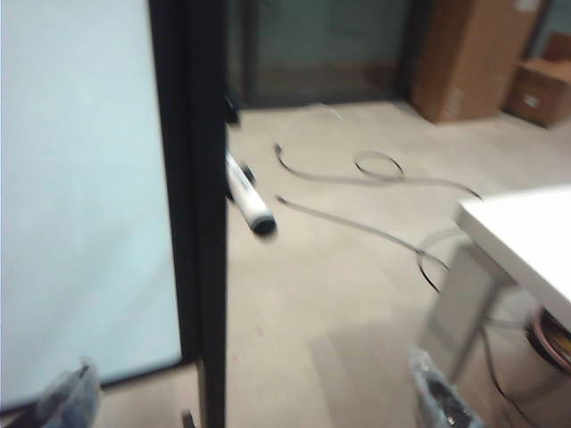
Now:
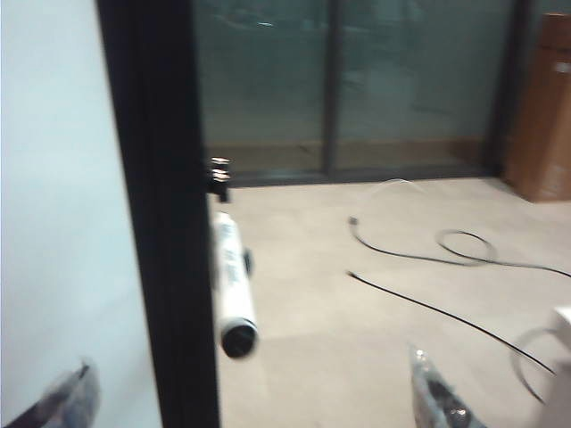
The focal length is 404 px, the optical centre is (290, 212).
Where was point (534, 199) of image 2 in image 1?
[437, 120]
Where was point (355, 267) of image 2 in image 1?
[283, 192]
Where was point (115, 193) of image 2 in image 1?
[150, 122]
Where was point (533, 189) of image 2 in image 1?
[436, 110]
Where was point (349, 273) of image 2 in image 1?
[278, 198]
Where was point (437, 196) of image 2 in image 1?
[353, 121]
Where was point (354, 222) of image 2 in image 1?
[279, 149]
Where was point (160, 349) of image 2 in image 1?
[180, 250]
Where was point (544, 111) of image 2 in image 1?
[448, 36]
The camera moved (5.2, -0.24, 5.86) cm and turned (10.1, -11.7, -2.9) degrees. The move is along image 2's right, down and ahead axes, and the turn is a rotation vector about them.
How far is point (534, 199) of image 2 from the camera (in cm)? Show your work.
Same point in image 1: (437, 120)
Lens distortion: small
With the camera's turn undone = (437, 120) rotated by (-10.1, 11.7, 2.9) degrees = (538, 198)
Parallax in x = 538 - 534 = 4 px, too small to triangulate
Estimated depth: about 223.5 cm
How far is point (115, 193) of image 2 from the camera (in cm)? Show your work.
Same point in image 1: (150, 122)
Lens distortion: small
With the camera's turn undone = (150, 122) rotated by (-10.1, 11.7, 2.9) degrees = (242, 193)
Parallax in x = 242 - 115 = 127 px
Pixels from centre = 242 - 290 = -48 px
Depth = (focal length * move right - pixels from centre * move ahead) / parallax = (404 * 5.2 - (-48) * 5.86) / 127 = (2100.8 - (-281.28)) / 127 = 2382.08 / 127 = 18.8 cm
